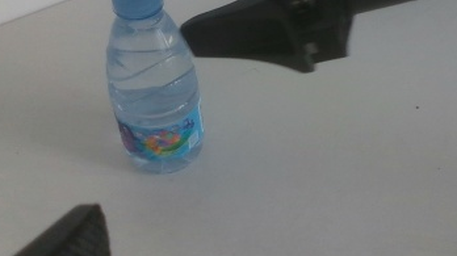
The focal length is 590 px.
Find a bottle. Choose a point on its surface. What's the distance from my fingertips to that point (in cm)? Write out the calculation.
Where the fingertips would meet: at (302, 231), depth ≈ 11.9 cm
Bottle: at (152, 87), depth ≈ 41.7 cm
Ahead = object depth − fingertip depth = 41.7 − 11.9 = 29.8 cm
Right of the fingertips ≈ -9.6 cm
Down from the fingertips ≈ -3.0 cm
Straight-line distance = √(ahead² + right² + down²) = √(29.8² + (-9.6)² + (-3.0)²) = 31.5 cm
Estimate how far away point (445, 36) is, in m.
0.600
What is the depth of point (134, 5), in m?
0.383
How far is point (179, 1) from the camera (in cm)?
64.3
